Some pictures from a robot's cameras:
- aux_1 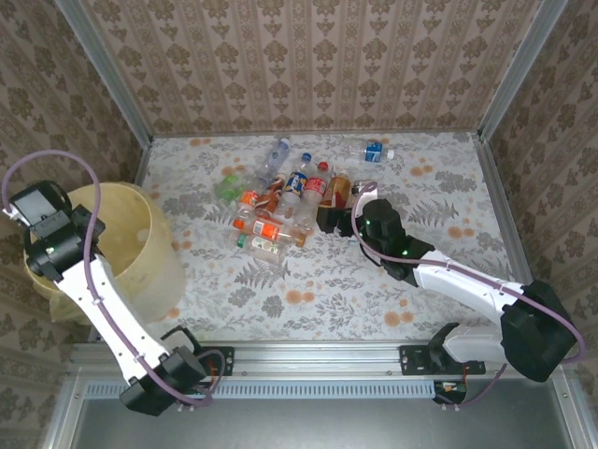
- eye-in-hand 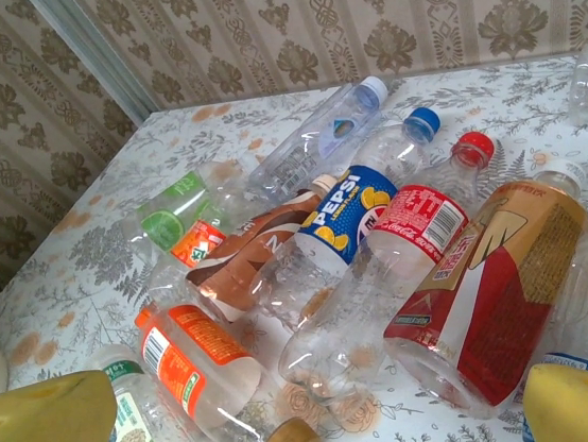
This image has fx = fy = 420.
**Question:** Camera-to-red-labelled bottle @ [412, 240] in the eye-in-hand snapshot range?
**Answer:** roughly 27.3 cm

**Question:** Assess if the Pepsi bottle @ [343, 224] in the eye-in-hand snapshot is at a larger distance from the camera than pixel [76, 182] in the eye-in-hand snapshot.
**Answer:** no

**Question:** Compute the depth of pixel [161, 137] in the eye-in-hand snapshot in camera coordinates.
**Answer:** roughly 68.7 cm

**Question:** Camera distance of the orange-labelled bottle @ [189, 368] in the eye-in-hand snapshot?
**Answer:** roughly 28.3 cm

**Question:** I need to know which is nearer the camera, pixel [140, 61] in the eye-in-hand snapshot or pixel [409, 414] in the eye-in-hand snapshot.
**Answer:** pixel [409, 414] in the eye-in-hand snapshot

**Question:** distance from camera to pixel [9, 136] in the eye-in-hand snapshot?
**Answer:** roughly 64.3 cm

